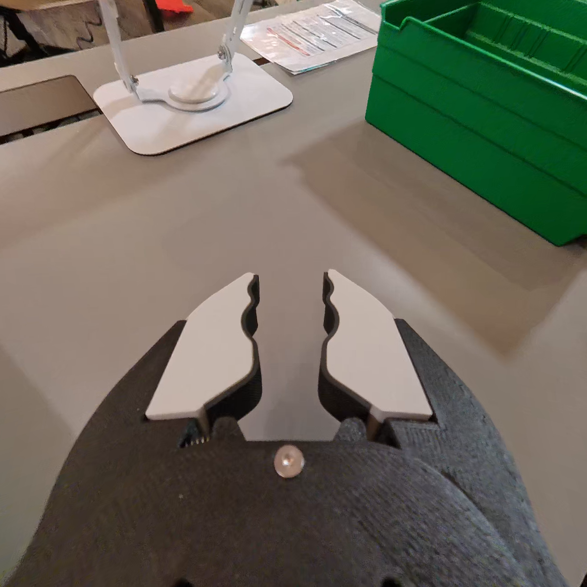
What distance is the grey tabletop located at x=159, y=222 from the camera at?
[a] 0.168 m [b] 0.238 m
[b]
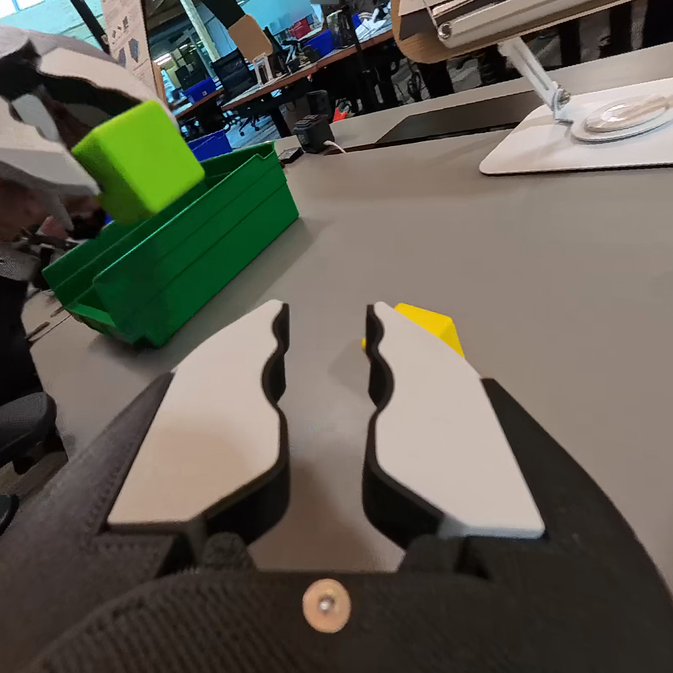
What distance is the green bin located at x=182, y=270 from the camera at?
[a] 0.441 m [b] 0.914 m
[a]
